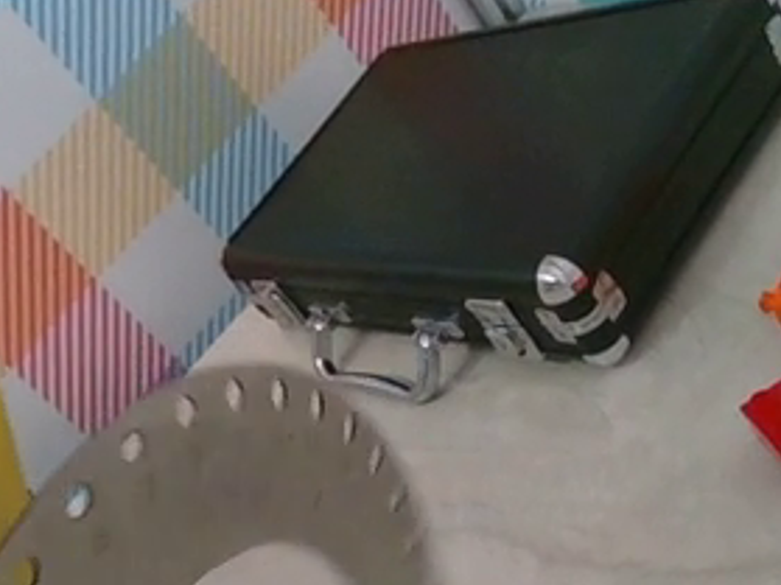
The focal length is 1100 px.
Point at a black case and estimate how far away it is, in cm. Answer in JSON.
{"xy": [510, 186], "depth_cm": 54.1}
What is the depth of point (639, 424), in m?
0.476
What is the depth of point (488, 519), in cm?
49.6
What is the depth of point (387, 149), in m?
0.649
